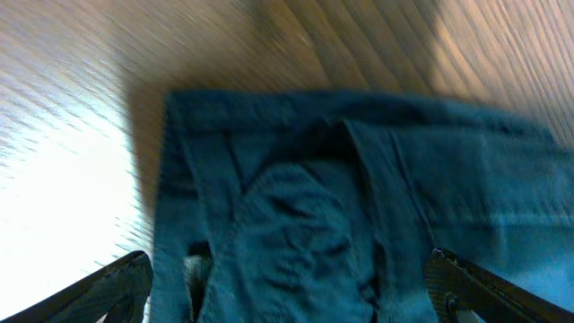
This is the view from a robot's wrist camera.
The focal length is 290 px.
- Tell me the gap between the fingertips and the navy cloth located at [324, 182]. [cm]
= 6.3
